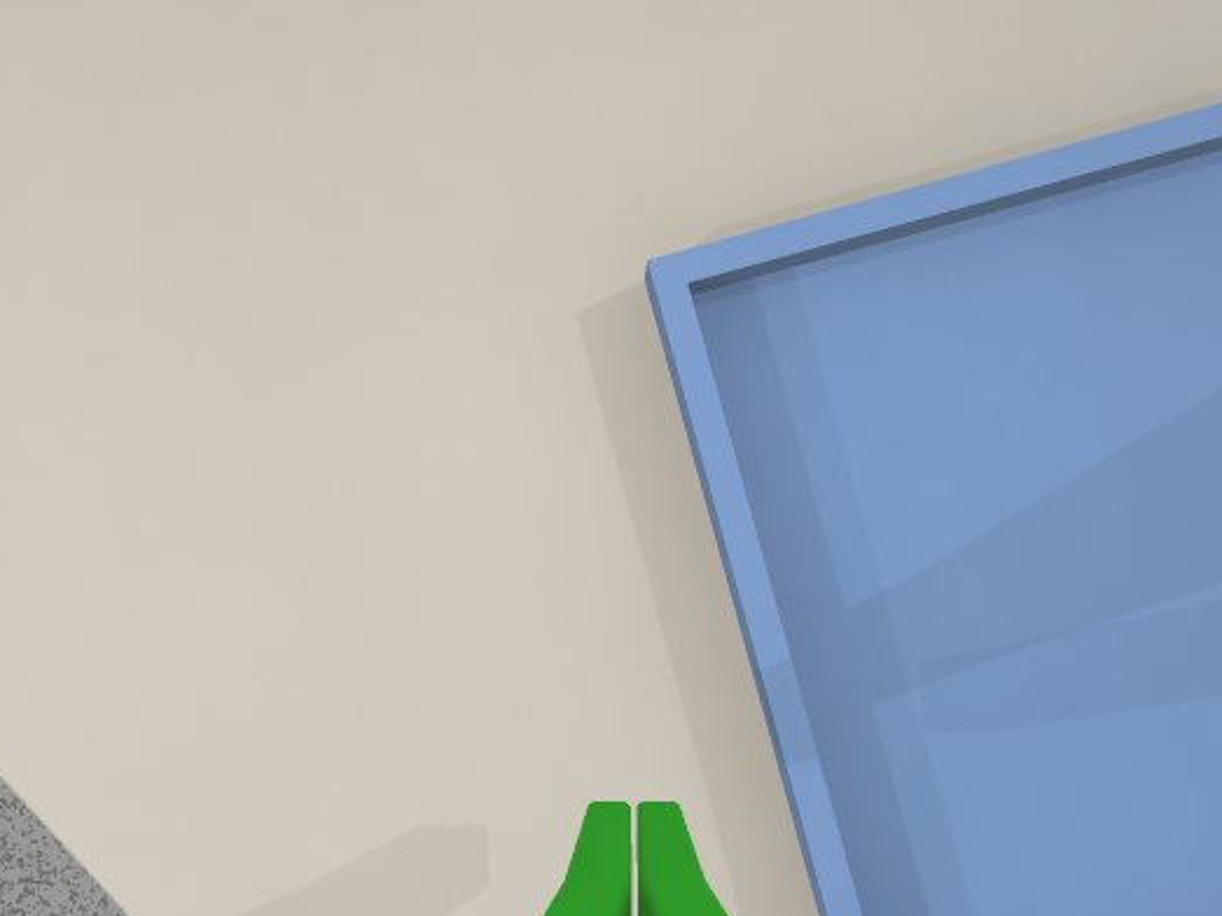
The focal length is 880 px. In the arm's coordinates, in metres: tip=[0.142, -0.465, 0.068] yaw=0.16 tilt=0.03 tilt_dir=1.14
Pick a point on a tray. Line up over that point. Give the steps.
Tray: pixel (1010, 606)
Going straight down, the gripper lands at: (629, 757)
Error right in the image ≈ 0.078 m
Error up in the image ≈ 0.031 m
Image right, in the arm's axes = (cos(yaw), sin(yaw)) = (cos(0.16), sin(0.16)) = (0.987, 0.159)
Image up, in the arm's axes = (-sin(yaw), cos(yaw)) = (-0.159, 0.987)
Move = error right * image right + error up * image up = 0.078 * (0.987, 0.159) + 0.031 * (-0.159, 0.987) = (0.072, 0.043) m
Target = tip + move = (0.142, -0.465) + (0.072, 0.043) = (0.214, -0.422) m
Length of the move = sqrt(0.072^2 + 0.043^2) = 0.084 m
Already lined up (within 0.02 m)? 0.084 >= 0.02, so no
